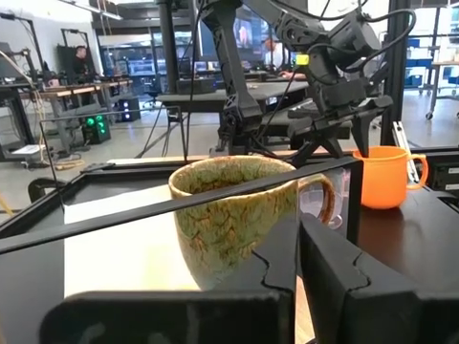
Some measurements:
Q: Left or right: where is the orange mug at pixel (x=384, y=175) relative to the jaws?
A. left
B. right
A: B
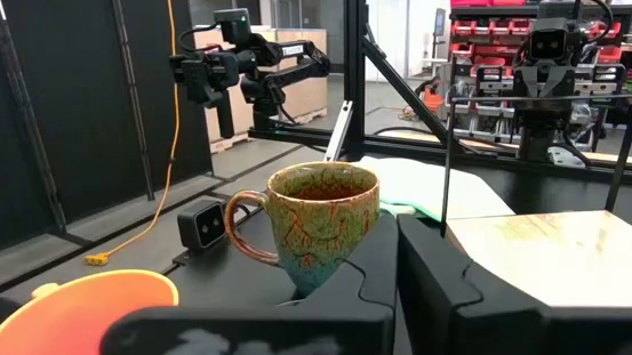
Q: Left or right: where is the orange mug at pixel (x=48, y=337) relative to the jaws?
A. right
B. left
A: B
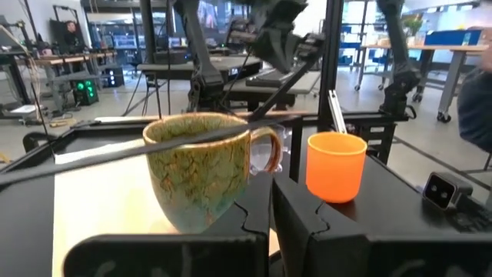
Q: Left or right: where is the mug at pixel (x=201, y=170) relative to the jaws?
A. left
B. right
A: A
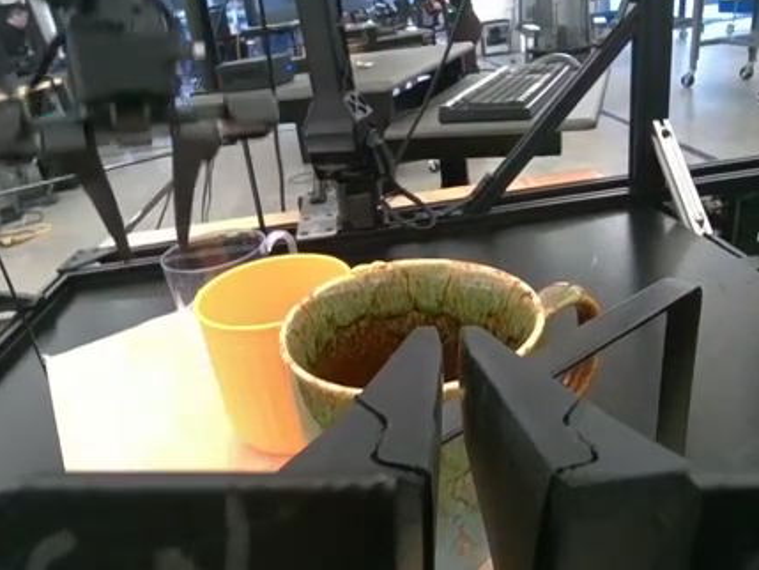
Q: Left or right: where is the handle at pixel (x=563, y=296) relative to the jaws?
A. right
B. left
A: A
